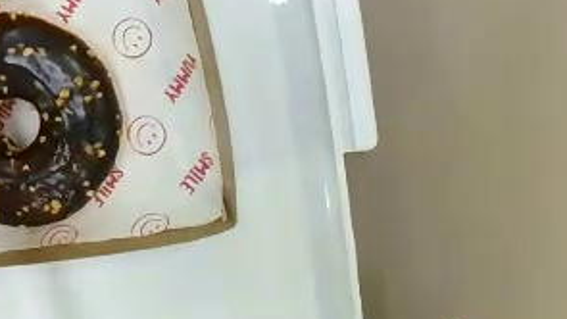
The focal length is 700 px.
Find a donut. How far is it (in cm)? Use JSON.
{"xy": [10, 58], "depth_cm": 28.8}
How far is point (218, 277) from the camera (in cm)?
33.3
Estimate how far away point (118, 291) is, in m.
0.340
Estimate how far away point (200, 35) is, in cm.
29.4
